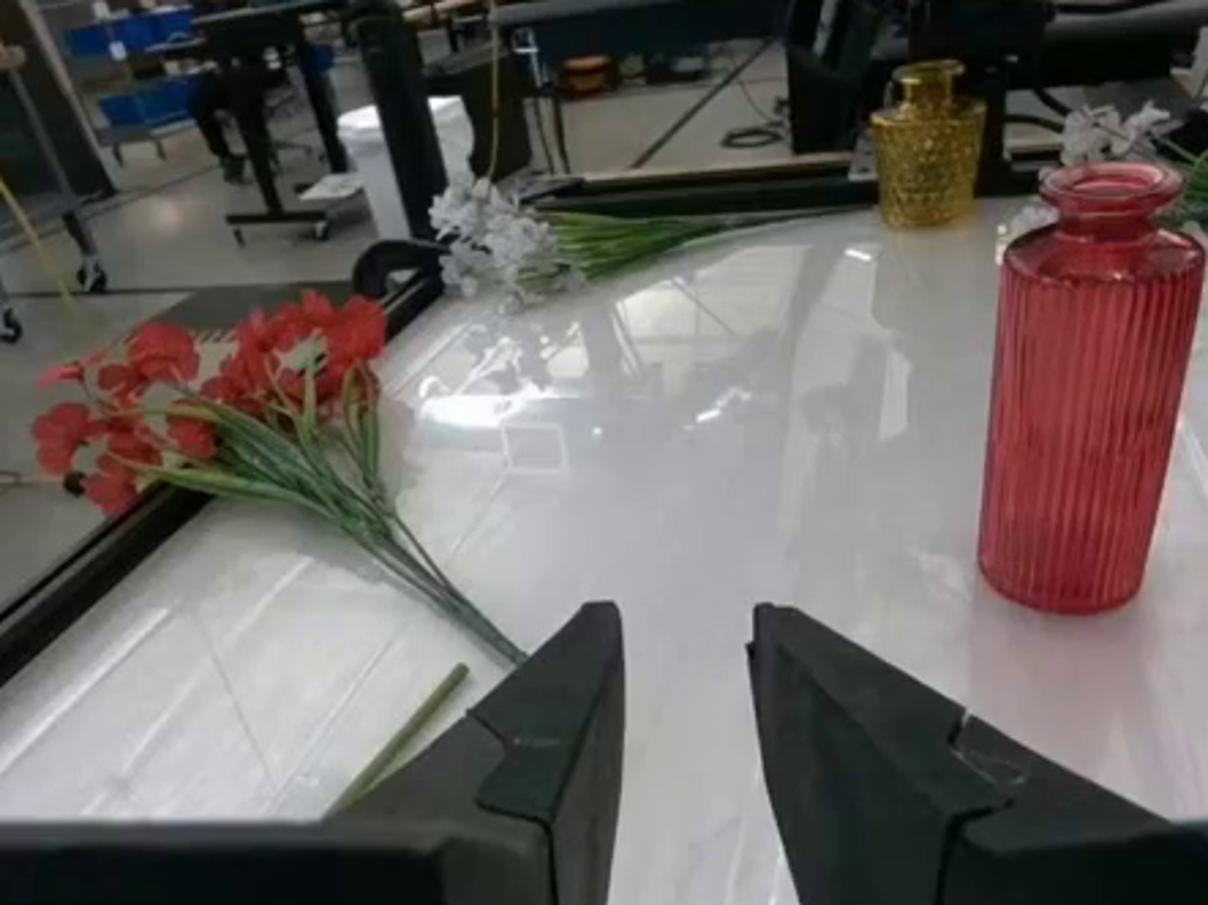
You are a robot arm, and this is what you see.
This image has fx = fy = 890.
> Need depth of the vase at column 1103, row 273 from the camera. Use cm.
Approximately 23.3 centimeters.
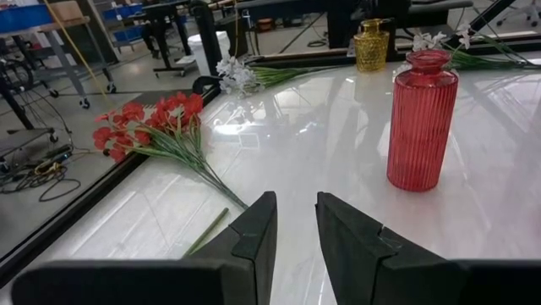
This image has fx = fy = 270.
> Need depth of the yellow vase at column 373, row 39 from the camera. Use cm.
Approximately 58.3 centimeters.
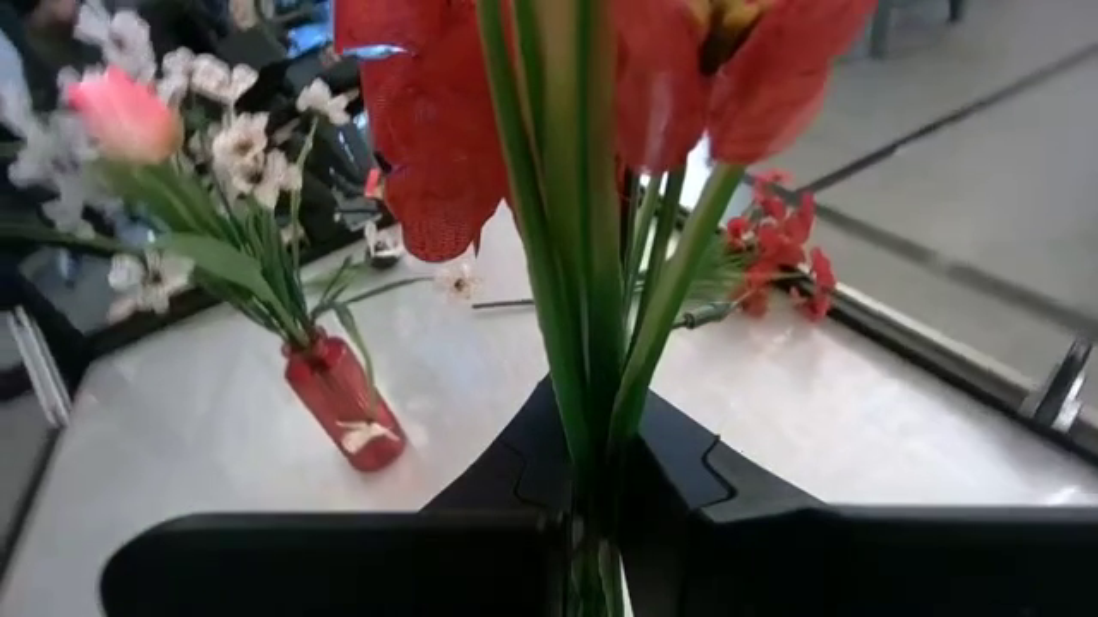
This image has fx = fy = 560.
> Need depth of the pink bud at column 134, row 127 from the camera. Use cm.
Approximately 26.1 centimeters.
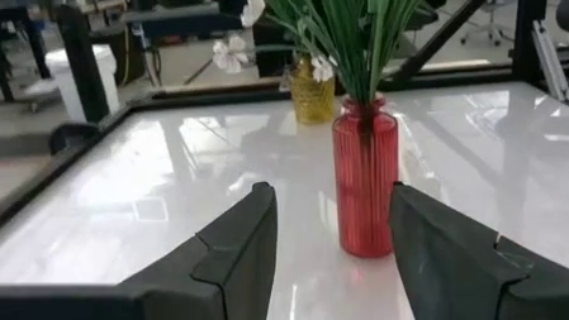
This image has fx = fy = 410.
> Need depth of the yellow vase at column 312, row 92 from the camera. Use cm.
Approximately 61.8 centimeters.
